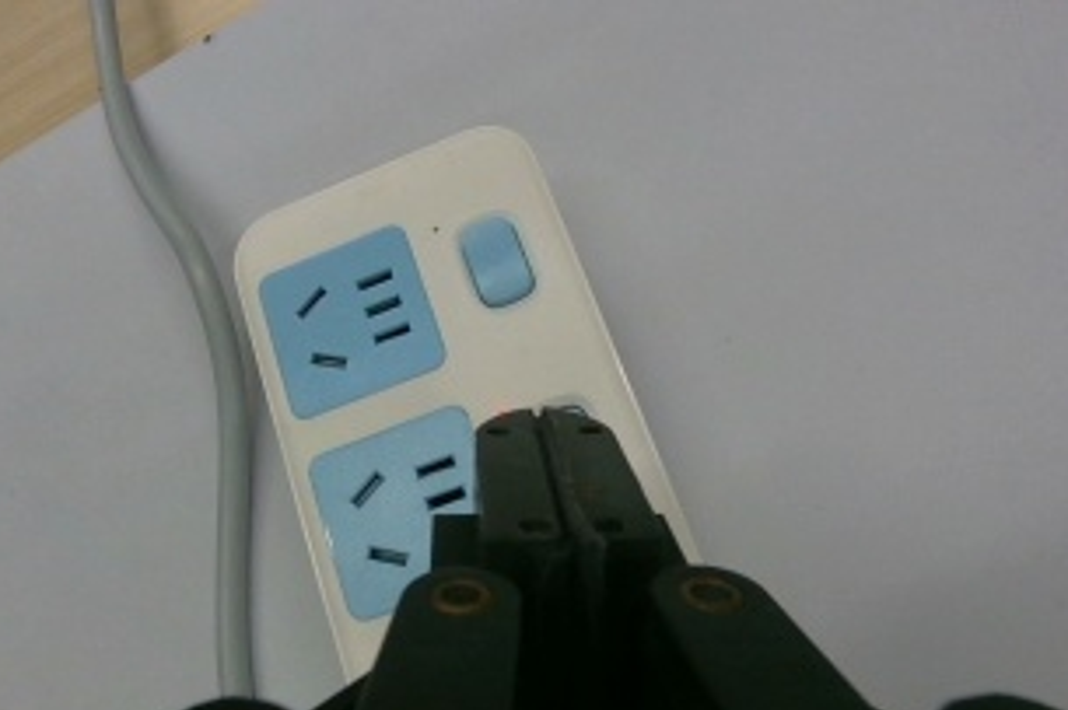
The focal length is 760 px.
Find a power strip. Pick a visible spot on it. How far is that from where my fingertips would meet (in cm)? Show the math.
Where the fingertips would meet: at (541, 470), depth ≈ 11.4 cm
Power strip: at (435, 351), depth ≈ 15.4 cm
Ahead = object depth − fingertip depth = 15.4 − 11.4 = 4.0 cm
Right of the fingertips ≈ -1.8 cm
Down from the fingertips ≈ -2.1 cm
Total distance = √(ahead² + right² + down²) = √(4.0² + (-1.8)² + (-2.1)²) = 4.9 cm
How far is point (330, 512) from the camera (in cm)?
15.1
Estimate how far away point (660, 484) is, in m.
0.138
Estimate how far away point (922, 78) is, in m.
0.177
